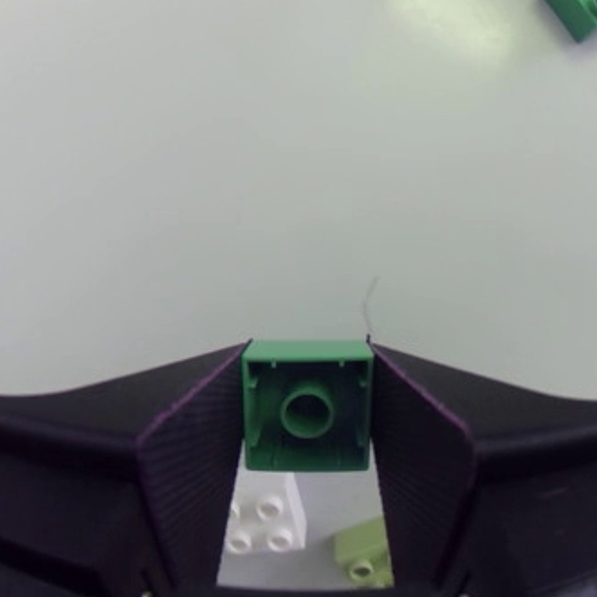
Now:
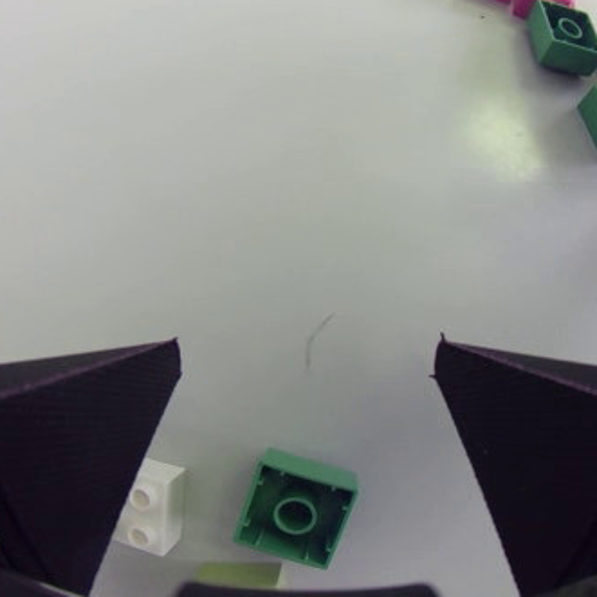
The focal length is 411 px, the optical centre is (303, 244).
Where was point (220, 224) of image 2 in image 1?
[233, 223]
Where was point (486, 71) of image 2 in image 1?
out of view
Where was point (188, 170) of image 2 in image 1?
[176, 178]
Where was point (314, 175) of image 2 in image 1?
[309, 140]
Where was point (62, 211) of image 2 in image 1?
[61, 269]
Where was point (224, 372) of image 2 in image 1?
hidden
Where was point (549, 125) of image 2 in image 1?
[516, 18]
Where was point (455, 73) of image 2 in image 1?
out of view
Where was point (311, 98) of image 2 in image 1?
[274, 58]
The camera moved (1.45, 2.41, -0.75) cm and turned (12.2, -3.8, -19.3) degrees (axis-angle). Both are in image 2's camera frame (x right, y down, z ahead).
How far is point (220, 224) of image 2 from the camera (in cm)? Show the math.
In image 1: (233, 223)
Lens distortion: small
Corrected for the turn = (233, 223) rotated by (-12.2, 3.8, 19.3) degrees = (256, 292)
Shift in y = 292 - 224 = 68 px
Pixels from centre = 292 - 244 = 48 px
Depth = (focal length · move down - pixels from centre · move ahead) / shift = (411 · 2.41 - 48 · (-0.75)) / 68 = (990.51 - (-36)) / 68 = 1026.51 / 68 = 15.1 cm
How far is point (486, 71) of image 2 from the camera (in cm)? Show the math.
In image 1: out of view, so can't triangulate
Depth ≈ 16.5 cm
